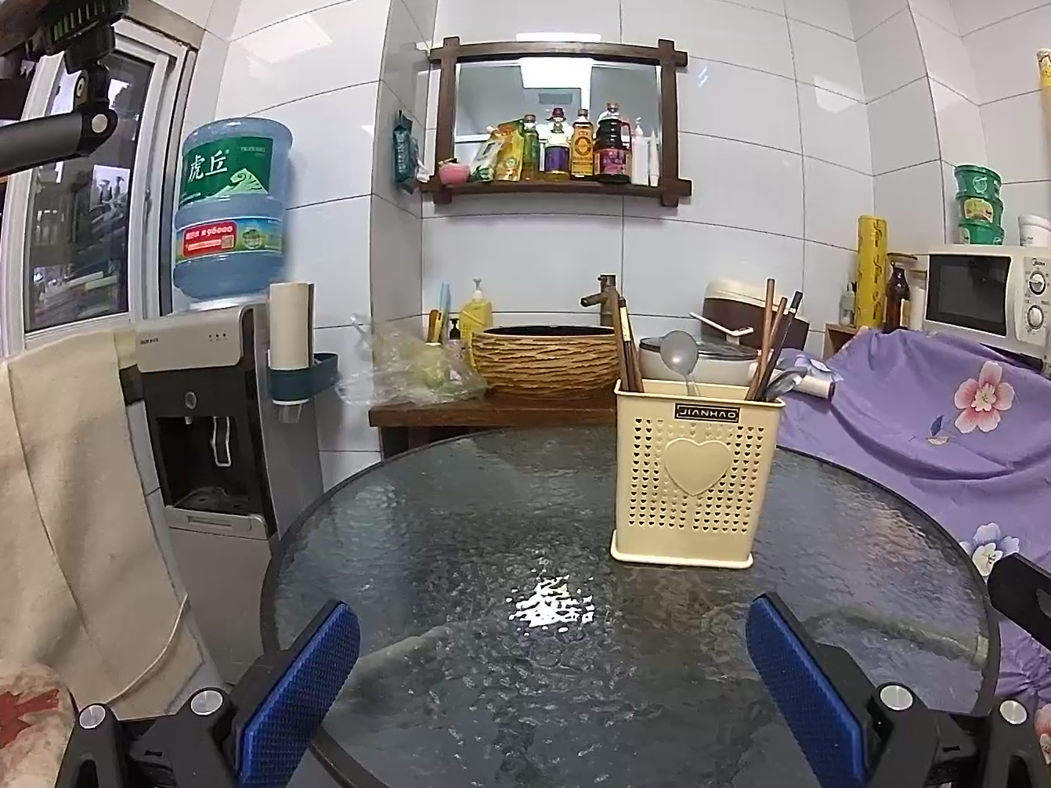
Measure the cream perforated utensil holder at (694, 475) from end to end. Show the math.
True size ≈ 16.9 cm
Opposite edges: (690, 564), (701, 383)
Size in pixels = √((701 - 690)² + (564 - 383)²) = 181 px
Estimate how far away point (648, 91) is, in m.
1.143
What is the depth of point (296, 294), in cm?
76.6
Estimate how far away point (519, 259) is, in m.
1.326
